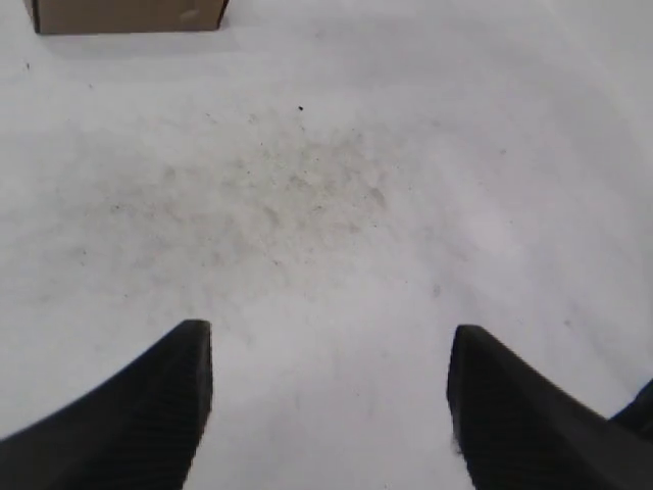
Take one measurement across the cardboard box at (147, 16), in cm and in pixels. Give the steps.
Actual span ≈ 14.8 cm
Edge pixels: (32, 16), (221, 16)
Apparent span = 221 − 32 = 189 px
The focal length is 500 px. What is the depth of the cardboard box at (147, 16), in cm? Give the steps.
Distance = focal length × actual span ÷ apparent span = 500 × 14.8 ÷ 189 = 39.2 cm
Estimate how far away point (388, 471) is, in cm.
30.7
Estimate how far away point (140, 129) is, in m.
0.37
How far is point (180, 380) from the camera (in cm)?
9.5
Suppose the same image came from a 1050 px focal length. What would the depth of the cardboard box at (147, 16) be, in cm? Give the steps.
Distance = focal length × actual span ÷ apparent span = 1050 × 14.8 ÷ 189 = 82.2 cm
